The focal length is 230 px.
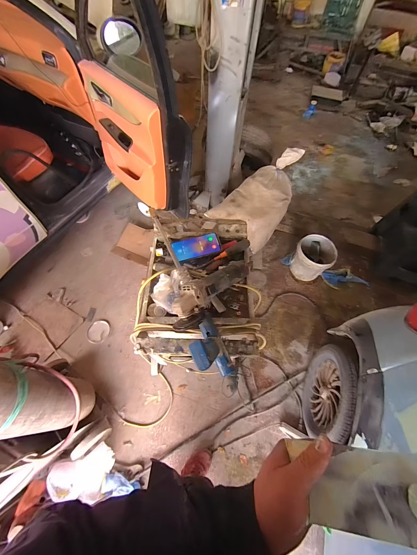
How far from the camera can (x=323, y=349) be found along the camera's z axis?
4.260ft

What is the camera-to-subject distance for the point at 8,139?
4.538 feet

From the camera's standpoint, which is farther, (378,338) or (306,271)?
(306,271)

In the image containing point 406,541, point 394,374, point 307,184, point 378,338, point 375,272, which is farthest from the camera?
point 307,184

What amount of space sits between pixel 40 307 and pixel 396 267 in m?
2.518

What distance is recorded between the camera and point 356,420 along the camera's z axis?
83.6 centimetres

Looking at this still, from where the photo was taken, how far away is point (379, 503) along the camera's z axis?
0.795 feet

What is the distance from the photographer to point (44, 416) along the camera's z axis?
85.2 cm

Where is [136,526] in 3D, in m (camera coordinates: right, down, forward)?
(-0.083, 0.288, 0.271)

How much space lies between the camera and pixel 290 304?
1.689 metres

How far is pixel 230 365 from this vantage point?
1.907 ft

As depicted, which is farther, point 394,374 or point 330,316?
point 330,316

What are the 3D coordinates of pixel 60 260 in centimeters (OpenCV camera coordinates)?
(-109.9, -12.8, 173.9)

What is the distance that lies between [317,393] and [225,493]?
46.28 inches

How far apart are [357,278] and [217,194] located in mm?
1260

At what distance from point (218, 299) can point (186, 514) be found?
0.497 metres

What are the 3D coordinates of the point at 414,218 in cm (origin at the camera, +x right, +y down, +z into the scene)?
(149.2, -42.5, 170.2)

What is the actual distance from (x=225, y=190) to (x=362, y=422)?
62.43 inches

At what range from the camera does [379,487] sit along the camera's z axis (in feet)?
0.810

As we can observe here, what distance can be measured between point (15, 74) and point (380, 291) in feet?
9.517

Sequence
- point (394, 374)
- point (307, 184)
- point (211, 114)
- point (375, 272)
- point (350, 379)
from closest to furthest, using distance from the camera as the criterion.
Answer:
point (394, 374) < point (350, 379) < point (211, 114) < point (375, 272) < point (307, 184)

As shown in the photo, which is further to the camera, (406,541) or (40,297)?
(40,297)

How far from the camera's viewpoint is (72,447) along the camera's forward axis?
1145 millimetres
